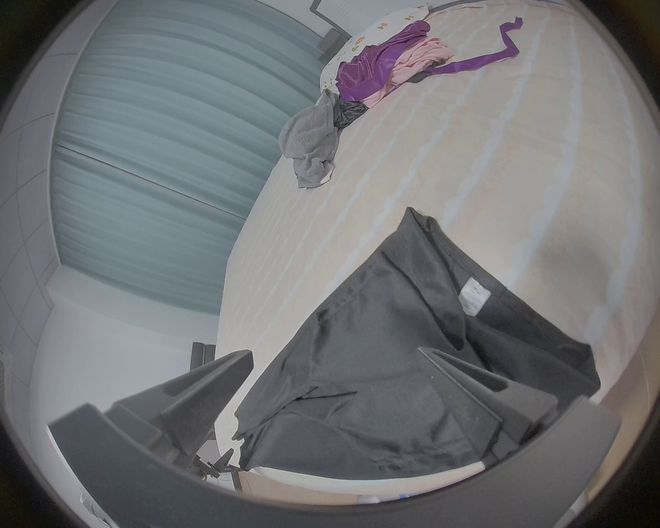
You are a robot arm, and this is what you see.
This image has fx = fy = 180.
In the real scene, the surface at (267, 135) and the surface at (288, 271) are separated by 55 inches, point to point.
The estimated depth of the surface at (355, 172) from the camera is 12 inches.
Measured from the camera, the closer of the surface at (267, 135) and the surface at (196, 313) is the surface at (267, 135).
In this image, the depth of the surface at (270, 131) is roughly 46 inches.
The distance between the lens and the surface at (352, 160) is 12 inches.
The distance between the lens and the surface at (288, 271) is 15 inches.
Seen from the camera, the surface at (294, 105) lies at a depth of 43 inches.
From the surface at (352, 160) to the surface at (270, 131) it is 52 inches.
